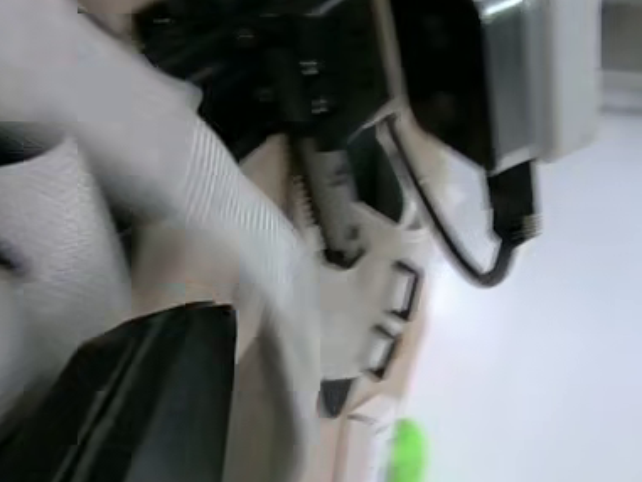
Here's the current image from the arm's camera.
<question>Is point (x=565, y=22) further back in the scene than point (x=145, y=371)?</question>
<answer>Yes</answer>
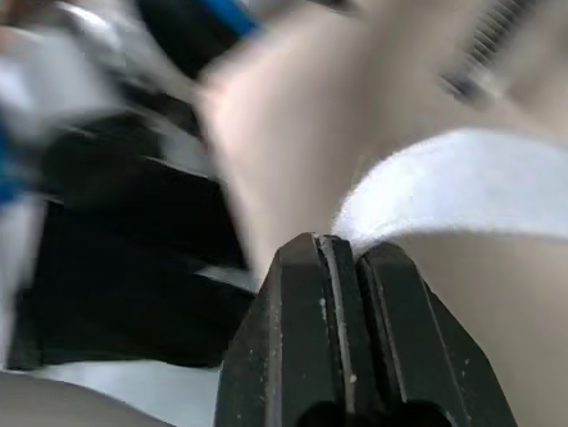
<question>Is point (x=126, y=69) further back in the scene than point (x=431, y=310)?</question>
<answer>Yes</answer>
